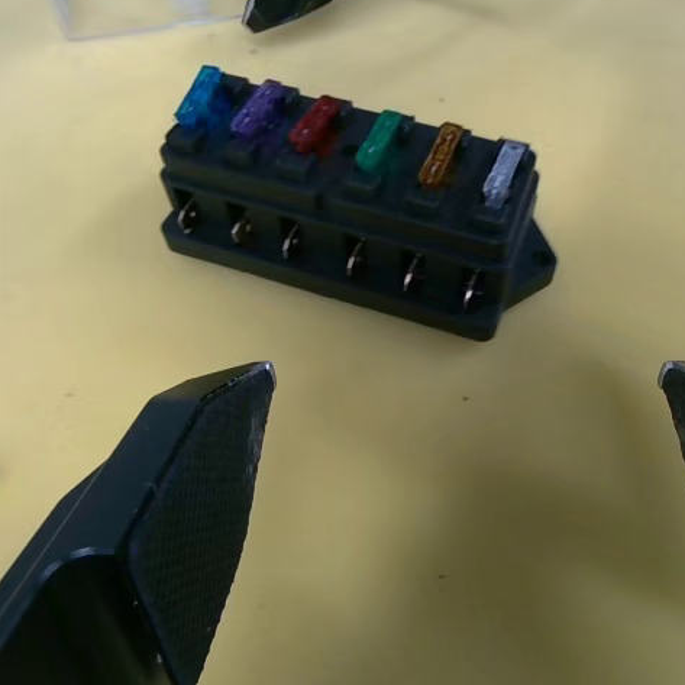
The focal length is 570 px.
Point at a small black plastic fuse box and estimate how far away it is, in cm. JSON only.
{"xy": [278, 203], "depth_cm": 14.1}
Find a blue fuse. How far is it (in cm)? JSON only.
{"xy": [204, 106], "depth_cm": 14.4}
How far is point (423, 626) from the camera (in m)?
0.105
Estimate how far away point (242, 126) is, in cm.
14.0
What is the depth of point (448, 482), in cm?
12.3
